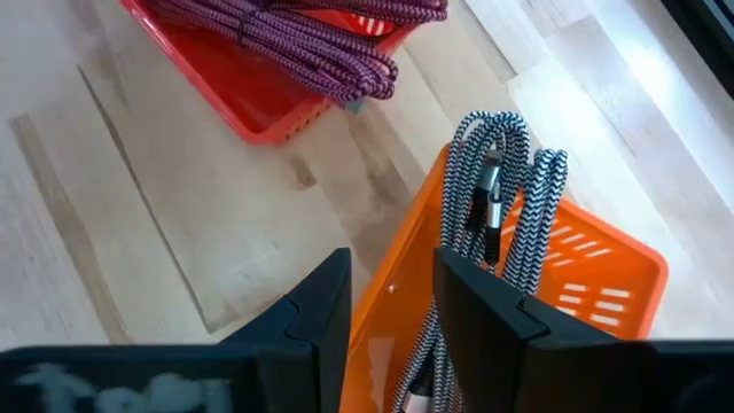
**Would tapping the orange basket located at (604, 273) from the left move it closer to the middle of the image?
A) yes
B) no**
B

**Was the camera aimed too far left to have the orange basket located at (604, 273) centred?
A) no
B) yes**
B

